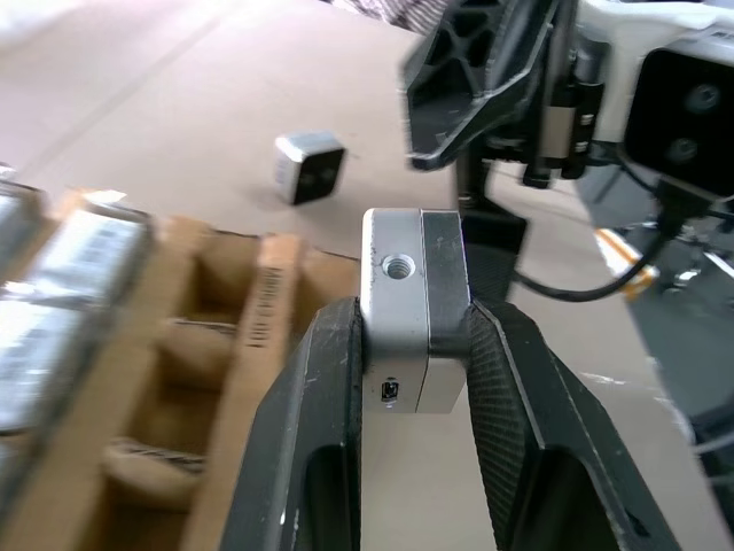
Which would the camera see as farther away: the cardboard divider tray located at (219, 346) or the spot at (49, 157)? the spot at (49, 157)
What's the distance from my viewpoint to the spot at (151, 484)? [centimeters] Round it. ~12 cm
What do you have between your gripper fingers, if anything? I'm holding a small silver and dark grey block-shaped device with a threaded hole in it.
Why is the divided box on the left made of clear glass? It isn't glass; the divided box is made of brown cardboard.
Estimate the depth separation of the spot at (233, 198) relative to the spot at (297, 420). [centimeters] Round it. ~21 cm
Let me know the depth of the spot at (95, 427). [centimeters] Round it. ~13 cm
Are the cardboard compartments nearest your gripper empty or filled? Empty
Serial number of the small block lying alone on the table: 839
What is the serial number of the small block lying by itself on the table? 839
